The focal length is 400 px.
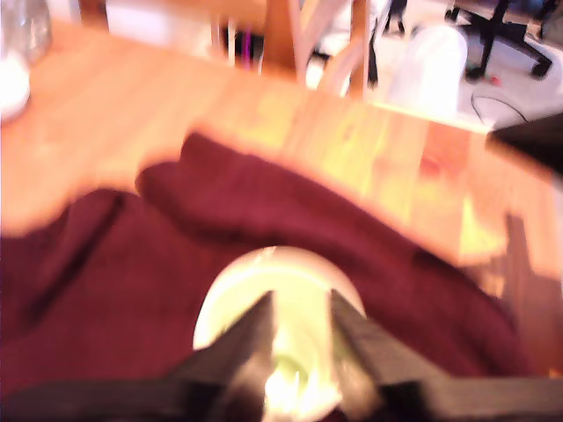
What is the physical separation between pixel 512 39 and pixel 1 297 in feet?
8.209

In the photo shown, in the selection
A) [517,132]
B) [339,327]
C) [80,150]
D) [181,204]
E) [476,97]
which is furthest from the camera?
[476,97]

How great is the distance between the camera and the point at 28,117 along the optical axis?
39.8cm

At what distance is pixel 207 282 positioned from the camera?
290 mm

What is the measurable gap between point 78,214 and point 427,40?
5.444ft

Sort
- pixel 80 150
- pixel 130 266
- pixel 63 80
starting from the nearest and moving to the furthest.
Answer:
pixel 130 266, pixel 80 150, pixel 63 80

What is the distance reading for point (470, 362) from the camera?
0.857ft

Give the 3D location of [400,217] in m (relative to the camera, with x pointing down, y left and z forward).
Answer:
(0.003, -0.106, 0.361)

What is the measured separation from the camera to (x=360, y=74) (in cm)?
78.8

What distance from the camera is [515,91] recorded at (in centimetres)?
186.4

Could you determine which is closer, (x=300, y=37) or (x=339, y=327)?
(x=339, y=327)

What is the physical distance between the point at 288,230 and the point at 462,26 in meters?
2.351

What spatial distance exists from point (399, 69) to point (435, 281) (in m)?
1.495

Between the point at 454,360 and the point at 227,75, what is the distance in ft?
1.258

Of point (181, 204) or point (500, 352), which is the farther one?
point (181, 204)

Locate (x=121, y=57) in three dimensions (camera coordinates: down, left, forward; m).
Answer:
(-0.188, 0.194, 0.478)

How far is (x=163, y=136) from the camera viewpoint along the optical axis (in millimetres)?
398

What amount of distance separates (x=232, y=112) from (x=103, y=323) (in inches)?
10.03

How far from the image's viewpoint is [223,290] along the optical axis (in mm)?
210

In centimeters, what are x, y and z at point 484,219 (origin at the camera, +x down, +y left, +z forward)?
(0.4, -18.5, 36.9)

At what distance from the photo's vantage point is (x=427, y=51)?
5.135 ft

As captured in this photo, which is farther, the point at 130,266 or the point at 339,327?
the point at 130,266

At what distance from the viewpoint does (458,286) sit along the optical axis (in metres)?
0.304
